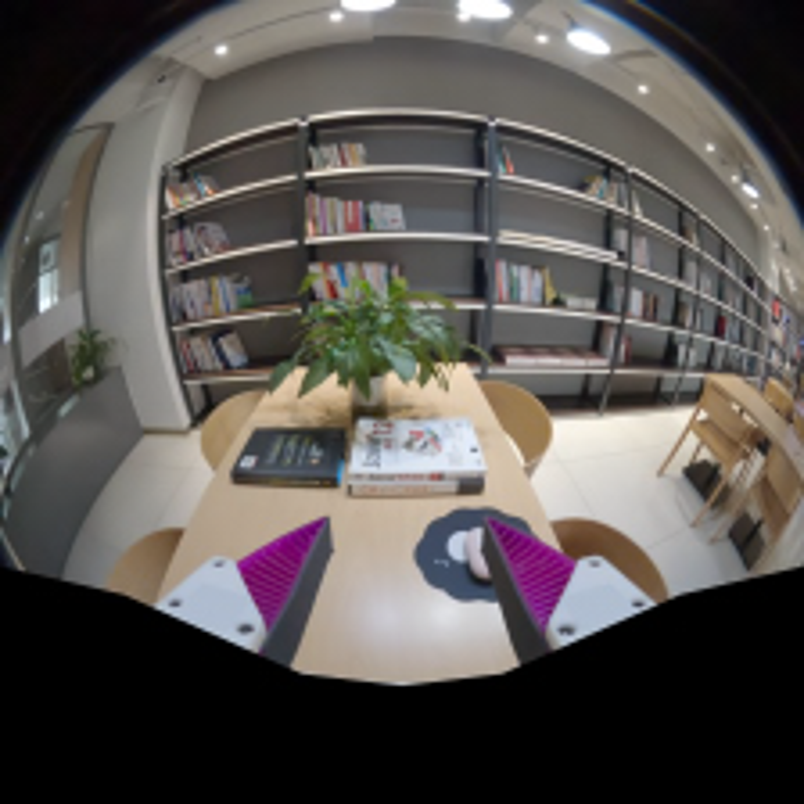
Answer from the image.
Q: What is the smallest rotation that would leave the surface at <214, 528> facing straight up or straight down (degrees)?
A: 0°
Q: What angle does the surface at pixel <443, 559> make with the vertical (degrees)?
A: 89°
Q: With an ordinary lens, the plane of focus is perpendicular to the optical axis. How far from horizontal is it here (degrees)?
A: 61°
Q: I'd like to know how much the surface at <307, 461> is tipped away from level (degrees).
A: 1°
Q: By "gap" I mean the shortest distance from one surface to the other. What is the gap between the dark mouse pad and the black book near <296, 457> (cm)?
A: 20.5 centimeters
